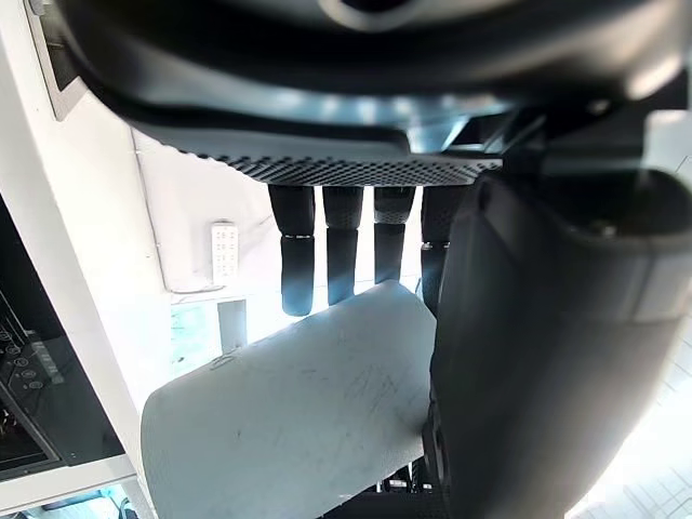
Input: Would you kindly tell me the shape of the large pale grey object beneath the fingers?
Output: Roughly cylindrical, with rounded edges
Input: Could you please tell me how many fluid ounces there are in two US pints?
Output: There are 32 US fluid ounces in two US pints.
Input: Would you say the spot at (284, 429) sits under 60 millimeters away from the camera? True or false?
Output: False
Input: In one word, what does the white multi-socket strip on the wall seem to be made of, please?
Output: Plastic
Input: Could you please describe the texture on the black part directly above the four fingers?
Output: It has a bumpy, grid-like texture of small raised dots.
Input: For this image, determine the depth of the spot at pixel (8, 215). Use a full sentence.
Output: The spot at pixel (8, 215) lies at roughly 296 millimeters from the camera.
